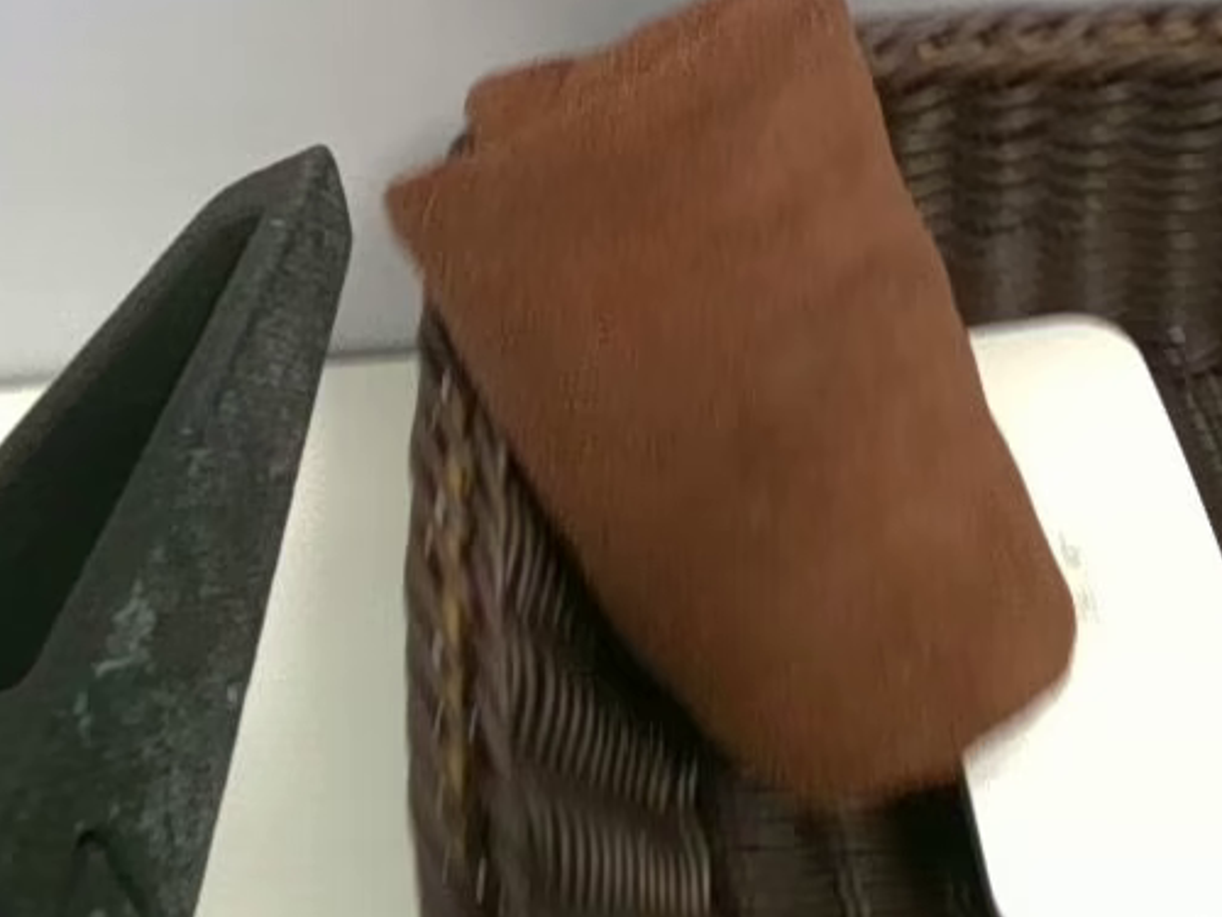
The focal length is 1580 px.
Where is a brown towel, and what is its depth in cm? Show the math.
Location: (668, 243)
Edge pixels: (542, 494), (963, 335)
Size in the image = √((963 − 542)² + (494 − 335)²) = 450 px
Physical size ≈ 7.5 cm
Distance = focal length × physical size / size in the image = 1580 × 7.5 / 450 = 26.3 cm
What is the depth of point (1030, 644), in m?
0.27
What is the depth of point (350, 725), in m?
0.34
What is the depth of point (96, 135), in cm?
32.7
